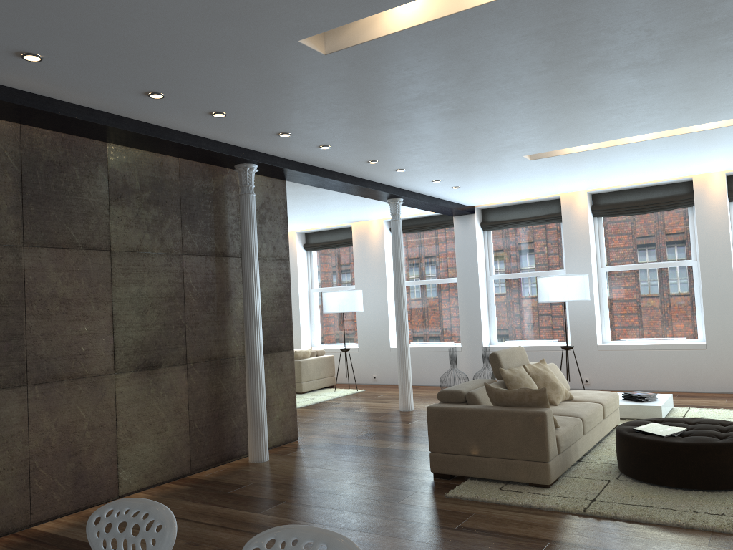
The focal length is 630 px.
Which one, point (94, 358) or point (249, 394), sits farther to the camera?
point (249, 394)

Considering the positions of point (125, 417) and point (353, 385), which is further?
point (353, 385)

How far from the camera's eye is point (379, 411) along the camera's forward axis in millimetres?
8675

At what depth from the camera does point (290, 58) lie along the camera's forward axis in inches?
155

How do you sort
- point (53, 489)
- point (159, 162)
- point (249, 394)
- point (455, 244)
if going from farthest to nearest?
point (455, 244) → point (249, 394) → point (159, 162) → point (53, 489)

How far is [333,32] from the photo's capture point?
153 inches

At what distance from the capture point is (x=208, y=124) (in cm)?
522

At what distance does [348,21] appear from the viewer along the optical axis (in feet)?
11.4

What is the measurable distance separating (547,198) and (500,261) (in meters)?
1.34

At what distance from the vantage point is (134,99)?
14.8 ft

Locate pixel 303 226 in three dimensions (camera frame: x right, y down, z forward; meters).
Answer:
(-1.17, -0.91, 11.91)

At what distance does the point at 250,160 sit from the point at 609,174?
4.86 meters

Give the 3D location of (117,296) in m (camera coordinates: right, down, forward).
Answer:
(-2.05, 0.18, 5.23)

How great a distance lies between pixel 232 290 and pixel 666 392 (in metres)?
6.39

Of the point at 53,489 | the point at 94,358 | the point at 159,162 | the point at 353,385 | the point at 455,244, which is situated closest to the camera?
the point at 53,489

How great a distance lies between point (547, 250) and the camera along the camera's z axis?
10347mm

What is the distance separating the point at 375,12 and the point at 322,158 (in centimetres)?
327

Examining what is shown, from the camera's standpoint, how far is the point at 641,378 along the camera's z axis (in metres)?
9.20

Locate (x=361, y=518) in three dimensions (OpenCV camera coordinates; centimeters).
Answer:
(-3, 166, 431)

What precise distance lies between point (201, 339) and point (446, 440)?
246 centimetres

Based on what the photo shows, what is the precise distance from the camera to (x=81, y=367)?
4.91m

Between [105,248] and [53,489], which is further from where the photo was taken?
[105,248]

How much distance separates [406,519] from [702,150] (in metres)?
5.53
